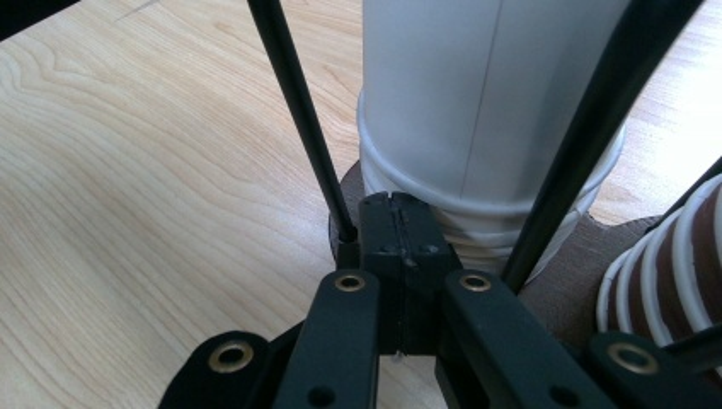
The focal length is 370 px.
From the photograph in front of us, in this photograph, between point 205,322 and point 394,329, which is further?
point 205,322

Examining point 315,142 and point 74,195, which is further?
point 74,195

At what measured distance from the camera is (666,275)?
93 millimetres

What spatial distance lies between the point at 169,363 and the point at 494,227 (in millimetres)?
137

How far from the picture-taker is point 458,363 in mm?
70

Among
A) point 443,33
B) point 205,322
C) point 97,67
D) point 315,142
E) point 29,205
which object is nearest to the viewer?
point 443,33

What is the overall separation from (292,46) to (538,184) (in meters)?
0.06

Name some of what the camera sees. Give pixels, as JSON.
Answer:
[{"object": "black wire stand", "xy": [298, 109]}]

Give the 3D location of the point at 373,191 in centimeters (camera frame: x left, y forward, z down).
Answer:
(-0.4, 11.4, -0.4)

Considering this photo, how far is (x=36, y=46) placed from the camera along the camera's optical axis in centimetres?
31.0

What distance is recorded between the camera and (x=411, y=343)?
0.256ft

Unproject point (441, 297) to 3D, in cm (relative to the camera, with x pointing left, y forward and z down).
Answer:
(-1.6, 7.2, 1.8)

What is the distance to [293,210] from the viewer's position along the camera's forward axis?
183 millimetres

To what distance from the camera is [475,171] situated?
0.252 ft

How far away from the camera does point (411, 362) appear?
13.4 centimetres

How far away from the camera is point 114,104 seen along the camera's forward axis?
250mm

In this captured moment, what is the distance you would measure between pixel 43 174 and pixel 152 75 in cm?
9.6

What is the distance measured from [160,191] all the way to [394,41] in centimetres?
17.4
